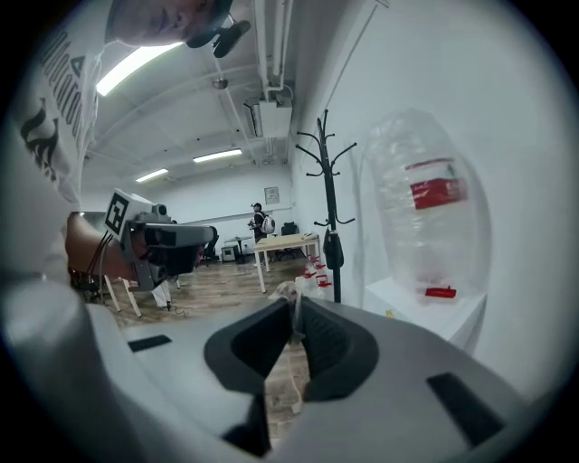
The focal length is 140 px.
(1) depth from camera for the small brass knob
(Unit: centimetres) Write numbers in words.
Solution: no small brass knob in this image
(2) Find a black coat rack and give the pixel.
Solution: (330, 209)
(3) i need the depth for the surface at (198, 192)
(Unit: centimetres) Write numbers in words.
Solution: four hundred nine centimetres
